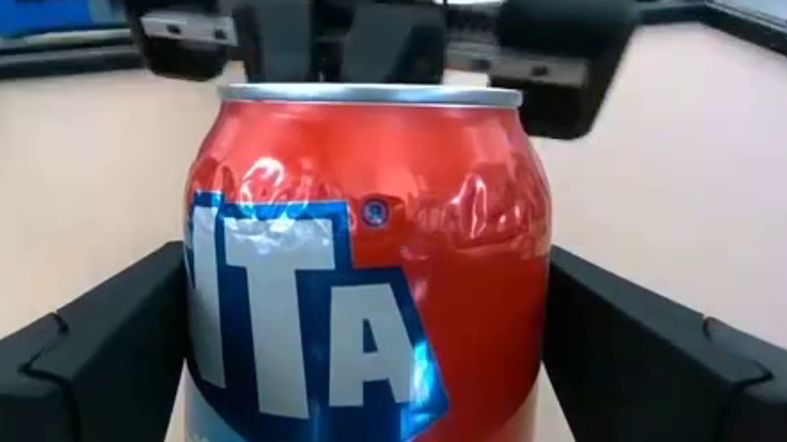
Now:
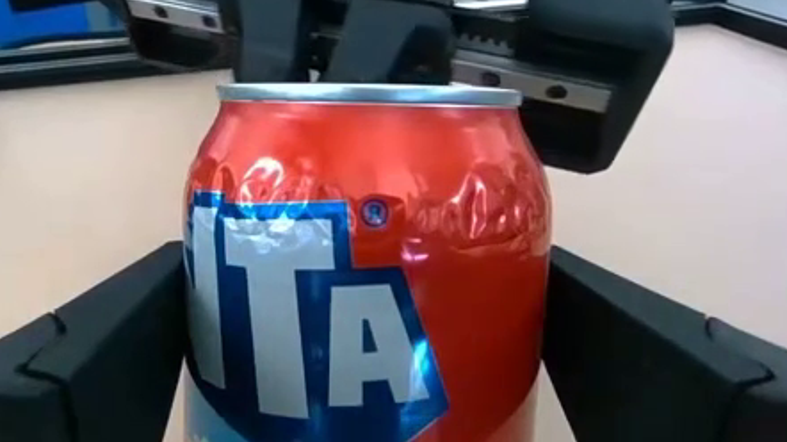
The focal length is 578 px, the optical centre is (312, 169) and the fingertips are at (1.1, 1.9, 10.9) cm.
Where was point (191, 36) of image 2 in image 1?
[202, 49]
